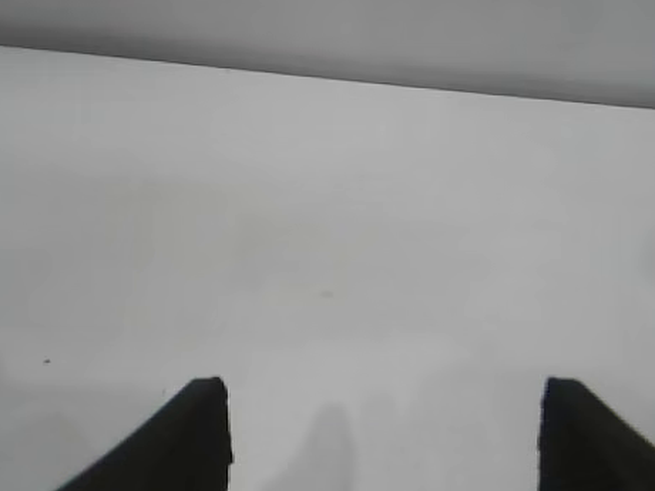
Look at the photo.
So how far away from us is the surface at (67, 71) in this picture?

about 27.7 centimeters

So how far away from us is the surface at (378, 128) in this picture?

about 29.6 centimeters

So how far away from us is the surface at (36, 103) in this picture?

about 26.9 centimeters

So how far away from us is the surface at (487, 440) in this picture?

about 25.5 centimeters

